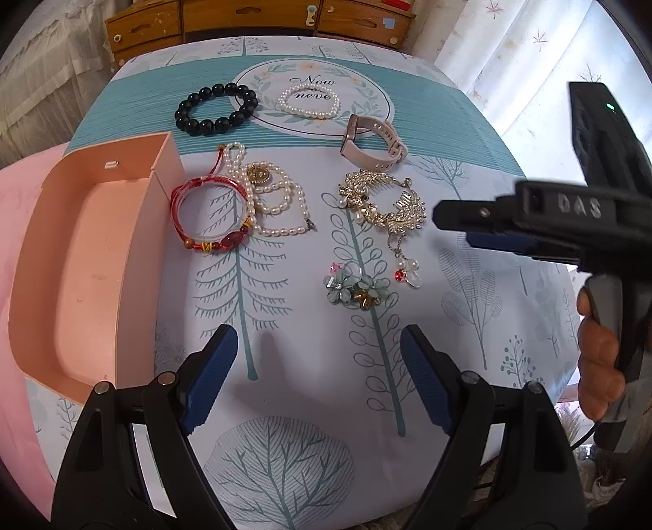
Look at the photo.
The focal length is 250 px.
Would you say the pink watch at (373, 140) sits under 4 inches away from the camera?
No.
Would you say the blue flower clip at (354, 287) sits under 5.1 inches away from the camera?
No.
Would you say pixel (405, 295) sits under 5 inches away from the camera?
No.
Would you say pixel (452, 124) sits under 5.4 inches away from the camera?
No.
Would you say pixel (375, 403) sits under 8 inches away from the camera?
Yes.
Would you say pixel (238, 209) sits under 13 inches away from the camera?
Yes.
Find the depth of the patterned tablecloth at (285, 285). In inches, please.
~6.5 inches.
